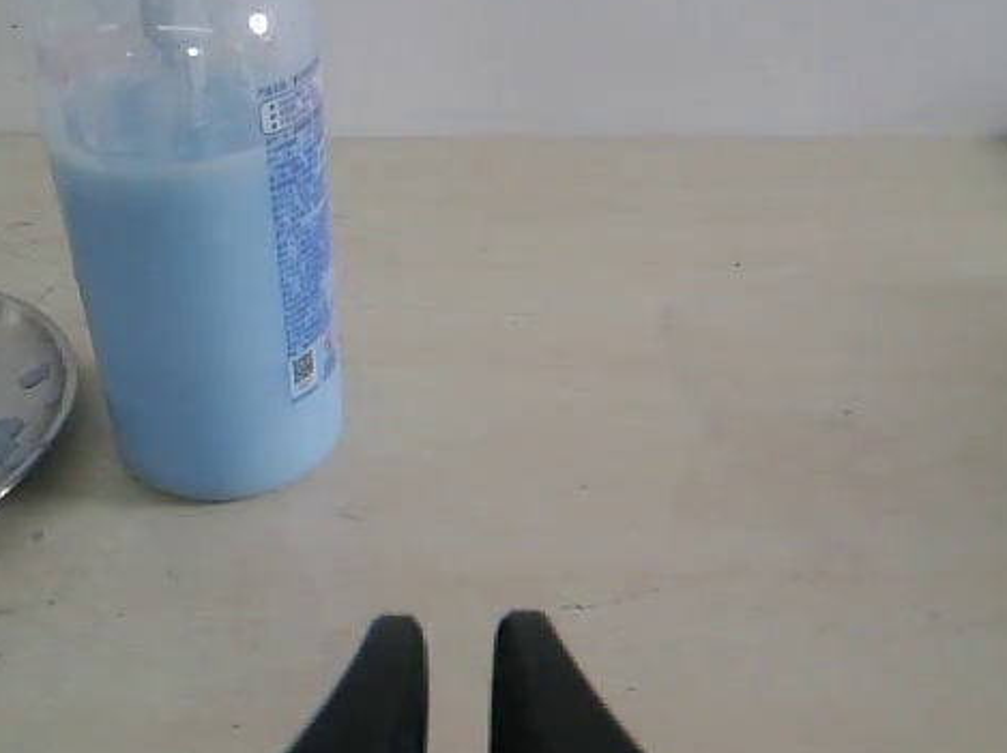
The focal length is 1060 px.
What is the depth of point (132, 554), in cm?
37.8
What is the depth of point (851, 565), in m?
0.376
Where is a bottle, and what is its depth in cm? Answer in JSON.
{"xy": [177, 41], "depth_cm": 30.8}
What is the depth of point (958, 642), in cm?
34.8
